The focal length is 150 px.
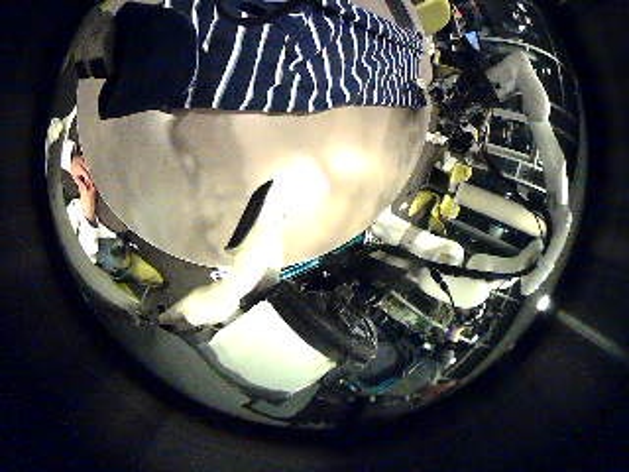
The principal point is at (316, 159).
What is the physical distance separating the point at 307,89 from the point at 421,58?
0.463 m

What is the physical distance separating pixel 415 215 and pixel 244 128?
350.3 cm

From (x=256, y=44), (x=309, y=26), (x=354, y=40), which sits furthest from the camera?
(x=354, y=40)

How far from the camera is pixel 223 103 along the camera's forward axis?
13.0 cm

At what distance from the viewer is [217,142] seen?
0.504ft

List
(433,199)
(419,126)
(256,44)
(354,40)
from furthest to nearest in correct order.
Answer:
1. (433,199)
2. (419,126)
3. (354,40)
4. (256,44)

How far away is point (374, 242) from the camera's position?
19.71 inches

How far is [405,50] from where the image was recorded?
0.920 feet

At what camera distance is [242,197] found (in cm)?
18.4

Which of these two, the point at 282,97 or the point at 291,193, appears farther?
the point at 291,193

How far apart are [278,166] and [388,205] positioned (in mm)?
346

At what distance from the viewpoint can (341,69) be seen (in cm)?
19.9

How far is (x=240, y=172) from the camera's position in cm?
17.6

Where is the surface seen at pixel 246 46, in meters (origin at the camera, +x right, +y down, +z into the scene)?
(-0.064, -0.103, 0.107)

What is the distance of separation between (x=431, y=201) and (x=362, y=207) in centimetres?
299.0

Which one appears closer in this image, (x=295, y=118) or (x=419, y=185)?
(x=295, y=118)

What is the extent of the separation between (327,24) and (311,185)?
0.808 feet

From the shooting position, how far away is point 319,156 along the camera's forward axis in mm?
232

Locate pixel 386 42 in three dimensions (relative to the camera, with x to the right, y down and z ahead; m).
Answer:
(0.140, -0.236, 0.232)

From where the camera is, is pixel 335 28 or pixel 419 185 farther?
pixel 419 185

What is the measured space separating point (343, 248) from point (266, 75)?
503mm

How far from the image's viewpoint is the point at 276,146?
193 mm

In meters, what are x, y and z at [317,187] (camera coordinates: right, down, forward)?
(0.001, 0.047, 0.245)
